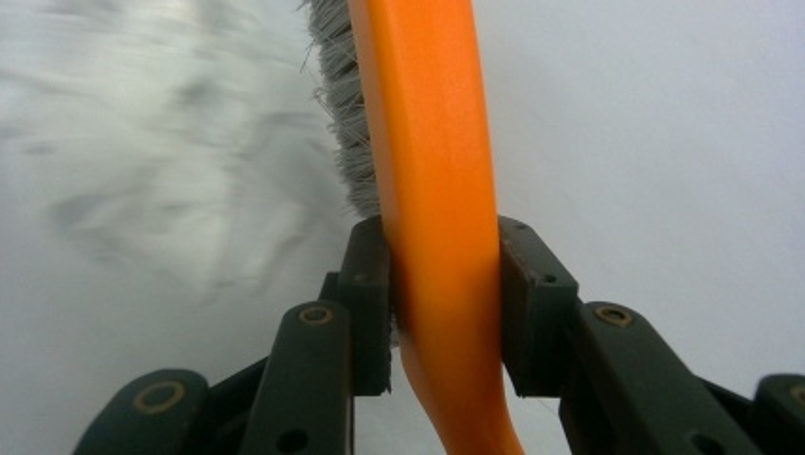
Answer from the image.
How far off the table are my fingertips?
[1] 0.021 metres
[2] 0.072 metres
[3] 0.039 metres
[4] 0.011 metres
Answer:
2
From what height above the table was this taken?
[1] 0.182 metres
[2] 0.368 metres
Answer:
1
